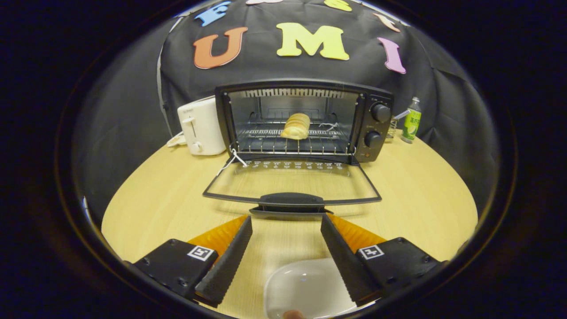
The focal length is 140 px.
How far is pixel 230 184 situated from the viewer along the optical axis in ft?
0.80

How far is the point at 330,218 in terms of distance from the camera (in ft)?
0.42

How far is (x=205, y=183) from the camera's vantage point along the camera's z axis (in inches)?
9.54

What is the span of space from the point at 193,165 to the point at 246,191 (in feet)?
0.60

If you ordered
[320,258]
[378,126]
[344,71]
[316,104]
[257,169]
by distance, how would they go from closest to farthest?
[320,258]
[378,126]
[257,169]
[316,104]
[344,71]

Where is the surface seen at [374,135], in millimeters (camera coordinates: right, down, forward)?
(162, -56, 224)

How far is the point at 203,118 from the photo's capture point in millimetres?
249

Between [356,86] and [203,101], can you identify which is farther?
[203,101]

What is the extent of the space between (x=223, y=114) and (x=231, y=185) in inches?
5.72

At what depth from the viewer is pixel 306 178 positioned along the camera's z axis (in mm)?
266

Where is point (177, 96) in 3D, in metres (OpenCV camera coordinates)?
(-0.572, -0.392, 0.489)

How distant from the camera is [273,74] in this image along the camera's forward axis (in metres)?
0.49

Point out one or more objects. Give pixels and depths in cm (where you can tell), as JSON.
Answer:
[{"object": "green bottle", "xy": [411, 120]}, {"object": "wooden table", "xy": [421, 195]}, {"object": "pale bread roll", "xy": [296, 126], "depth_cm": 25.5}, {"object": "small wire rack", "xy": [392, 128]}, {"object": "white pop-up toaster", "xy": [201, 126], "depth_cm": 26.0}, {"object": "white dish", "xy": [305, 285]}]

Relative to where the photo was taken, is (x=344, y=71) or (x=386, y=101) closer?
(x=386, y=101)

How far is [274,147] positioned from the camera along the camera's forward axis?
0.908 feet

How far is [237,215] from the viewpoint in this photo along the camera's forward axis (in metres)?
0.19

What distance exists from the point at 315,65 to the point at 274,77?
0.19 metres

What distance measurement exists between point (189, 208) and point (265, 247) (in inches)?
5.74
